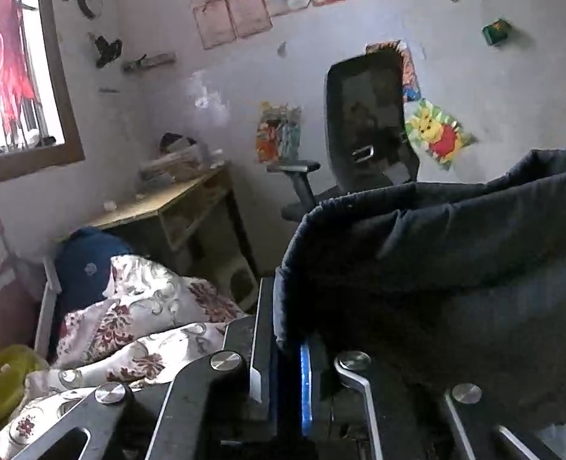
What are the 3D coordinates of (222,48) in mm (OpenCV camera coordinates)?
(-335, -994, 1827)

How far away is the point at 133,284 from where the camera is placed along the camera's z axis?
2.622ft

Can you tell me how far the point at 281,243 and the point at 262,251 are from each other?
0.406ft

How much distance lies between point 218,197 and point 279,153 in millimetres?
497

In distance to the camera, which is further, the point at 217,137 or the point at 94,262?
the point at 217,137

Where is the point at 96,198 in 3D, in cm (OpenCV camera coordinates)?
(-71.5, -10.7, 128.0)

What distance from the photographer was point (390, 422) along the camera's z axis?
0.203ft

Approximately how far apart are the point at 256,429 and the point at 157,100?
2.126 meters

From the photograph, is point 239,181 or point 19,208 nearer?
point 19,208

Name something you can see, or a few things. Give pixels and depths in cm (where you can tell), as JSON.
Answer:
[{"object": "black office chair", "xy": [369, 136], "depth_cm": 118.0}, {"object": "dark navy jacket", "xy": [507, 261], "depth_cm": 13.7}, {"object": "wooden desk", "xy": [171, 208]}]

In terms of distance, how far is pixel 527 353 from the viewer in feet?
0.423

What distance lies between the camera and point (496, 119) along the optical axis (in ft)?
6.074

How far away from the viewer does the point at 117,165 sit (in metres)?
1.489

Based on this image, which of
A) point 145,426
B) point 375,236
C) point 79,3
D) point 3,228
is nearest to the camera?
point 145,426

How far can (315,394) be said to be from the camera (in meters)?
0.075

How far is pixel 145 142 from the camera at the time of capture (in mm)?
1805

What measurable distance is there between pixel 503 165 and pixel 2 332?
8.113ft

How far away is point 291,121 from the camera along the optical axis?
1.940 metres
